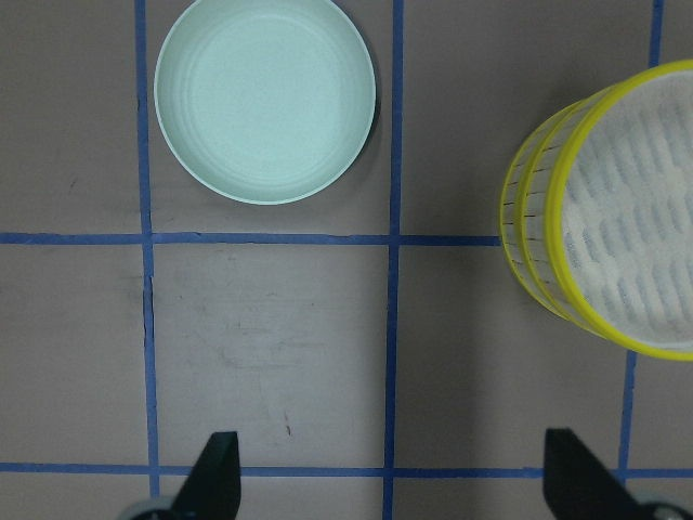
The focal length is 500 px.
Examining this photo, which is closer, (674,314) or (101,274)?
(674,314)

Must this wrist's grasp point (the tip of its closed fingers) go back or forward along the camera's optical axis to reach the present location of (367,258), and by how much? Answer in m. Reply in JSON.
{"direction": "forward", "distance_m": 0.333}

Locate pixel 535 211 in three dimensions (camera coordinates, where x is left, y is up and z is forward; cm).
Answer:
(-14.4, 3.7, 39.2)

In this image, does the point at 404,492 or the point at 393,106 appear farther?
the point at 404,492

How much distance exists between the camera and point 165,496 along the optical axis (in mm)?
518

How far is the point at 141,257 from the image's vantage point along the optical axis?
0.494m

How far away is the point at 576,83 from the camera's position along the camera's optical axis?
0.476 metres

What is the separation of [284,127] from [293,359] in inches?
8.98

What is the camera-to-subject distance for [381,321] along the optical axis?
0.500 metres

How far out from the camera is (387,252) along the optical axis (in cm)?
49.3

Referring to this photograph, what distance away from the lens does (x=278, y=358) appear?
504 millimetres

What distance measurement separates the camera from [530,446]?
513mm

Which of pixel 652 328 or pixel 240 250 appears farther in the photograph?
pixel 240 250

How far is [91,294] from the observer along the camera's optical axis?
498 millimetres

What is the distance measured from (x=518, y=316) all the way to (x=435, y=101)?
0.226 meters

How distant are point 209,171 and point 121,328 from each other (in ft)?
0.598

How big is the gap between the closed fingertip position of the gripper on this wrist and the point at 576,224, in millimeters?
304

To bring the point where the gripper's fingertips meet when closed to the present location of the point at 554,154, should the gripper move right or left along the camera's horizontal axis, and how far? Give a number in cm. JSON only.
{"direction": "right", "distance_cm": 14.4}

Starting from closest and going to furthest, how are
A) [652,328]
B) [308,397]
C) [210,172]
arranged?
[652,328], [210,172], [308,397]

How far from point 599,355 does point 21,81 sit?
62.6 cm

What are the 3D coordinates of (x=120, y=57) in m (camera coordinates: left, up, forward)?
(0.219, 0.191, 0.474)

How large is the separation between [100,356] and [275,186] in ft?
0.812

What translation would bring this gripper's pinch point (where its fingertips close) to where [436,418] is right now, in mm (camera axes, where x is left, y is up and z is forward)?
(-75, -104, 350)

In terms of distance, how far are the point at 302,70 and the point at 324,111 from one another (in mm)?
42

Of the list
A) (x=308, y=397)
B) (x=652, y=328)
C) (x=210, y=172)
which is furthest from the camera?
(x=308, y=397)

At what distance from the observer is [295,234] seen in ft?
1.611

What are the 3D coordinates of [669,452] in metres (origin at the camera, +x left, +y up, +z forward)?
(-0.329, -0.199, 0.514)
